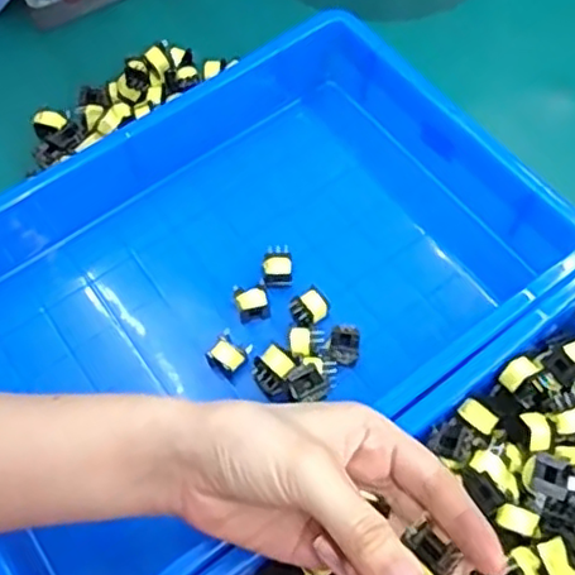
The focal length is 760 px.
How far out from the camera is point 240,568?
366 millimetres

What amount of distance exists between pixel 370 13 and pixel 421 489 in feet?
1.44

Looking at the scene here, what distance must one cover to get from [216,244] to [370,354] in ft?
0.41

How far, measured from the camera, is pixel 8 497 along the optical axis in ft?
1.11

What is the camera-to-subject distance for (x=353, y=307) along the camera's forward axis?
1.612ft

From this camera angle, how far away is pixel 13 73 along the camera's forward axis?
0.61 metres

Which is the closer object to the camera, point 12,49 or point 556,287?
point 556,287

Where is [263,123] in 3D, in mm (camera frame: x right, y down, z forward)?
(-18, -120, 544)

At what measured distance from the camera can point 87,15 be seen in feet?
1.98

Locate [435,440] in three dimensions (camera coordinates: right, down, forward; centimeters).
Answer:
(7.5, 7.7, 40.0)

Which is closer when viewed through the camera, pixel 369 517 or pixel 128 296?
pixel 369 517

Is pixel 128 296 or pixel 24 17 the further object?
pixel 24 17

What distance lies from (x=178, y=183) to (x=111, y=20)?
7.76 inches

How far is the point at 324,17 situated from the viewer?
515 mm

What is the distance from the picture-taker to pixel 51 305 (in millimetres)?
483

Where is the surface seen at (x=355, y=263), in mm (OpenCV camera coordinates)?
(46, -17, 510)

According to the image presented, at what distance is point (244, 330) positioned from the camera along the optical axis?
0.47 m

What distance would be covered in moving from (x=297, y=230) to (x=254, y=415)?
0.23 m

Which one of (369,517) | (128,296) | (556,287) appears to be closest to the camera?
(369,517)

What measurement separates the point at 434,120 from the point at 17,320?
30.4 centimetres

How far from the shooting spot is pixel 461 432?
40.1 centimetres

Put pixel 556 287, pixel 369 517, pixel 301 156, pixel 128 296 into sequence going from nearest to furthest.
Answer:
pixel 369 517 < pixel 556 287 < pixel 128 296 < pixel 301 156

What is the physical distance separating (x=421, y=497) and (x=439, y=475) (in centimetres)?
1.1
